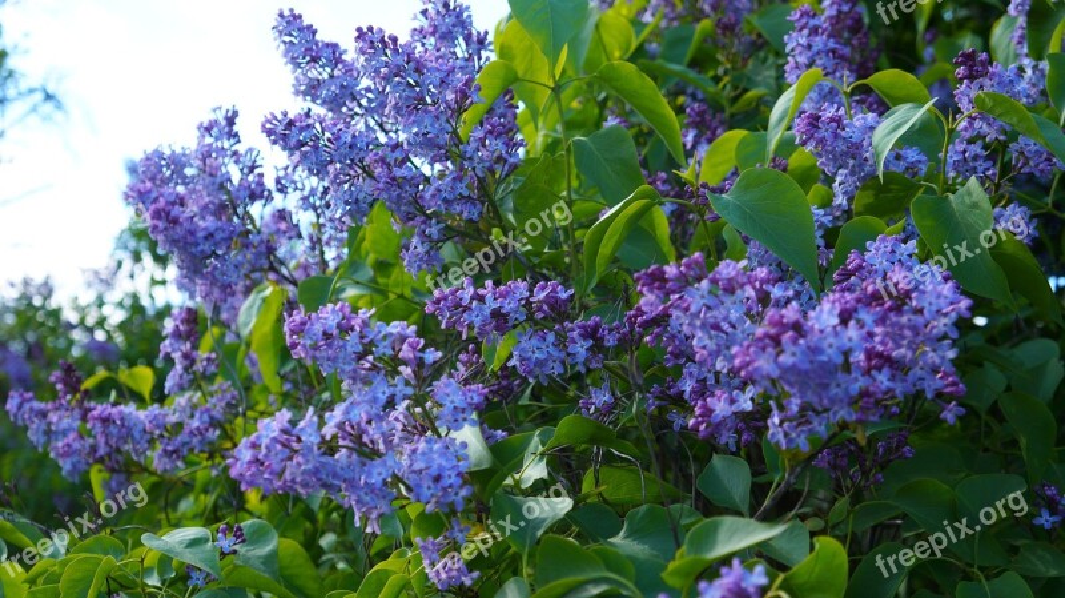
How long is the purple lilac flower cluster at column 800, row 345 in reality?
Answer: approx. 0.159 m
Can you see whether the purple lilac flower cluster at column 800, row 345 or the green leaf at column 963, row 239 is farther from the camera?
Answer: the green leaf
